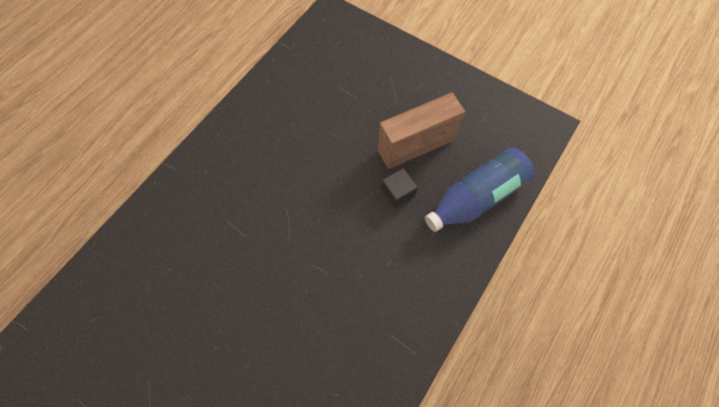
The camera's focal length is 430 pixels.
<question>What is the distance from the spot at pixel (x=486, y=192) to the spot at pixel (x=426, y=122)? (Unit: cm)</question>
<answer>14.9</answer>
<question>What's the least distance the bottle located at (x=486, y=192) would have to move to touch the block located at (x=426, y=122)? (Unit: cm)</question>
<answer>7.8</answer>
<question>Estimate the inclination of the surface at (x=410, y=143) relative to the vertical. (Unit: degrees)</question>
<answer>0</answer>
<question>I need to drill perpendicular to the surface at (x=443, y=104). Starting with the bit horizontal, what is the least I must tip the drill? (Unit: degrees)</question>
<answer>90</answer>
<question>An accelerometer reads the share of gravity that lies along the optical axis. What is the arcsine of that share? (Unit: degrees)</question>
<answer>68</answer>
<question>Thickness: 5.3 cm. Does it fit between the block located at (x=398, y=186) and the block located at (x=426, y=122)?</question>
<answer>no</answer>
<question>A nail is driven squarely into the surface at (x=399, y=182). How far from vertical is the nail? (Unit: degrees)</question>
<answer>0</answer>
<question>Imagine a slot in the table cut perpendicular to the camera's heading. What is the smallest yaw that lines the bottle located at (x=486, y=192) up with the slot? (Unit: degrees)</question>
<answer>34</answer>
